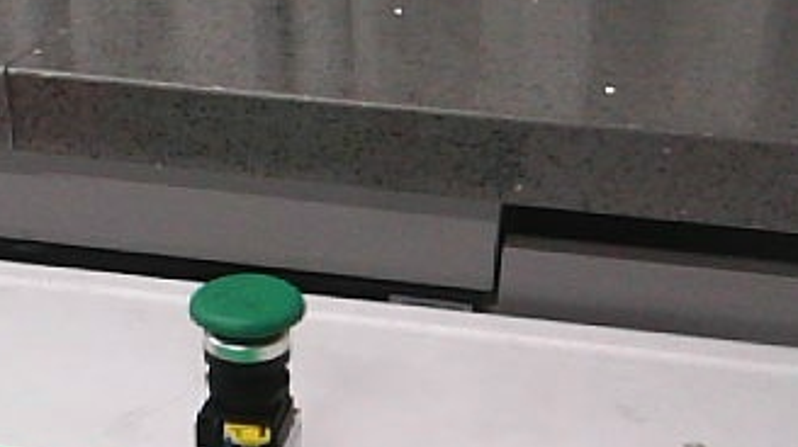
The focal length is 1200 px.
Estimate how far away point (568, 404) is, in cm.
48.7
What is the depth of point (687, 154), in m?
0.492
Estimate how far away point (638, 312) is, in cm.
54.7
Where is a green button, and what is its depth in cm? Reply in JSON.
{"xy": [246, 307], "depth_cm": 39.0}
